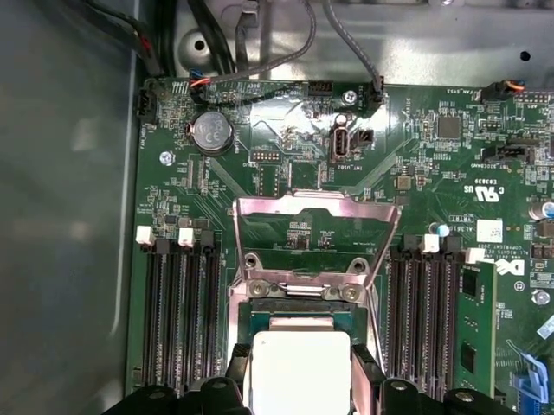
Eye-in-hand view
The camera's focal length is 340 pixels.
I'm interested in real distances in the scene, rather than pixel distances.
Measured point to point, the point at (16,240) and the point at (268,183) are 4.3 in apart.
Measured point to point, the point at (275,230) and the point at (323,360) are 2.6 in apart.
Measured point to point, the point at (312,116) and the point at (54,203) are 4.9 in apart.
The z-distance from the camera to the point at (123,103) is 6.6 in.
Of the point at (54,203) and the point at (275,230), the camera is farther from the point at (275,230).
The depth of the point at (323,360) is 5.7 in.
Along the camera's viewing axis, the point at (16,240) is 4.1 in out.
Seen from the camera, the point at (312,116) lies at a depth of 7.1 in.
